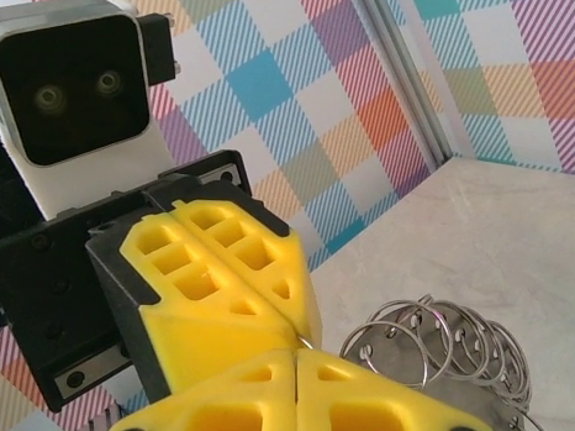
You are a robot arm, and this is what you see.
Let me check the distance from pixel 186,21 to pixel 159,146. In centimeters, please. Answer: around 60.5 cm
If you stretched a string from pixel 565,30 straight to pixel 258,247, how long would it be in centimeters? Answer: around 60.1 cm
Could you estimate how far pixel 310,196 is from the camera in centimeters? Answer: around 85.7 cm
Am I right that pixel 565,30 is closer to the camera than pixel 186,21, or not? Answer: yes
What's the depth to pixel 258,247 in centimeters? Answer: around 13.9 cm
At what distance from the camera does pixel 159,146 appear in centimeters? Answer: around 17.3 cm
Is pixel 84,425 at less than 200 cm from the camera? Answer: yes
